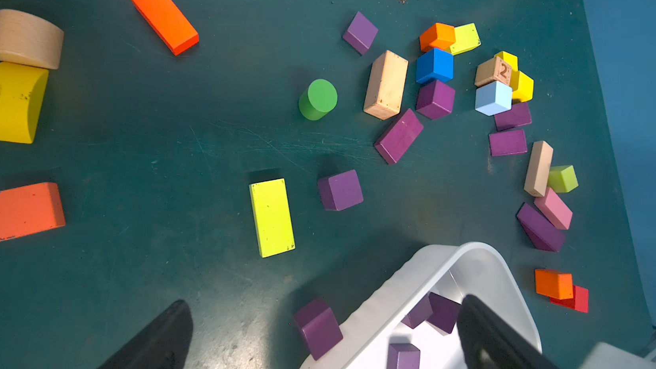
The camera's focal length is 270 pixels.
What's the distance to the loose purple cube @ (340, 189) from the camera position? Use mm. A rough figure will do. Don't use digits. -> two hundred forty-one millimetres
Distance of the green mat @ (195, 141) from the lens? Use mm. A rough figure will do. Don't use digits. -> two hundred twenty-eight millimetres
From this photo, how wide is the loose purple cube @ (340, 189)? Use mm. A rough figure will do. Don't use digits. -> thirty-eight millimetres
